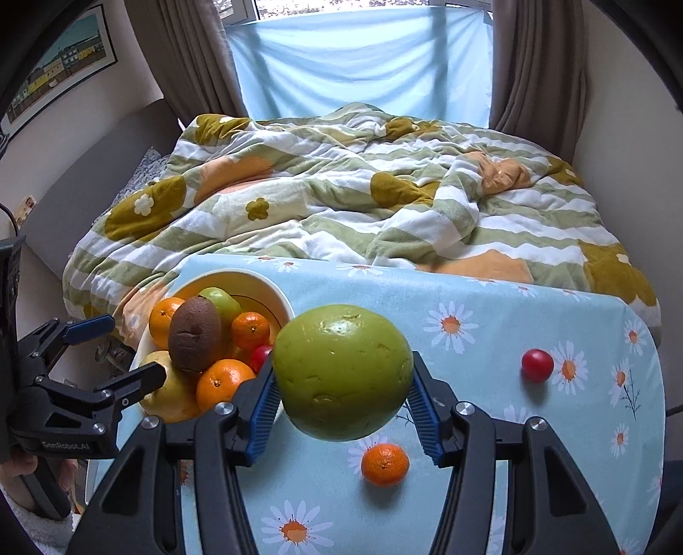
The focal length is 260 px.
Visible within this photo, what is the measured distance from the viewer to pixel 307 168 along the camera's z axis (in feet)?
2.417

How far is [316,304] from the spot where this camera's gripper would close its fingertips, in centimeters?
14.9

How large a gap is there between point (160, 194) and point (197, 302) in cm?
72.2

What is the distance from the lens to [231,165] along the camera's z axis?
686mm

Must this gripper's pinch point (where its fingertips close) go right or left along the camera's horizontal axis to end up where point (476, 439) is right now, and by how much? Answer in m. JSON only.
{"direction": "right", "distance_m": 0.037}

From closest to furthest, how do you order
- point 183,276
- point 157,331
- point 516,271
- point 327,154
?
point 157,331 < point 183,276 < point 516,271 < point 327,154

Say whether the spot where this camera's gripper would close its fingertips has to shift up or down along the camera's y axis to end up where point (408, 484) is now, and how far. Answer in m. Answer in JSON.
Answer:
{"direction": "down", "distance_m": 0.119}

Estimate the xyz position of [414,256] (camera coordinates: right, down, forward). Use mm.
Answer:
(130, -63, 459)

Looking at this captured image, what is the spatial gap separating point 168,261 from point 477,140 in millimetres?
1123

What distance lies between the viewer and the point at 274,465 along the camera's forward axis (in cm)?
18.7

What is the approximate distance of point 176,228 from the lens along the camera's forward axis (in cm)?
63.6

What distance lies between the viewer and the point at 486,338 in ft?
0.737

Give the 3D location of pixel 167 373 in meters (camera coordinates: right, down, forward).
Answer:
(-0.150, 0.070, 0.181)

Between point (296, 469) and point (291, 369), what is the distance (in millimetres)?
159

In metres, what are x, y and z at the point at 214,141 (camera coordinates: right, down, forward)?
(-0.473, -0.555, 0.773)

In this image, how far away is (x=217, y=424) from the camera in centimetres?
6.6

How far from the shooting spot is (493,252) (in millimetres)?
468

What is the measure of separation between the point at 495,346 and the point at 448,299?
0.069 meters

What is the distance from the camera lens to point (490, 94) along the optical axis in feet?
2.885

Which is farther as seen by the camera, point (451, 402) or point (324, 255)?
point (324, 255)

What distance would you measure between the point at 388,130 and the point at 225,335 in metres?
0.934

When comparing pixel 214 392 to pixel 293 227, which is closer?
pixel 214 392

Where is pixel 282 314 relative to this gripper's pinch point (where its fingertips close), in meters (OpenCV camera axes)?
(-0.056, -0.016, 0.108)

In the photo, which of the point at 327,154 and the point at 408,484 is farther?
the point at 327,154

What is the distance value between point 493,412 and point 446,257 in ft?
1.178

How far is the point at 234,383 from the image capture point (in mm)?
183

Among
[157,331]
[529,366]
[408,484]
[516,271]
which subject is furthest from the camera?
[516,271]
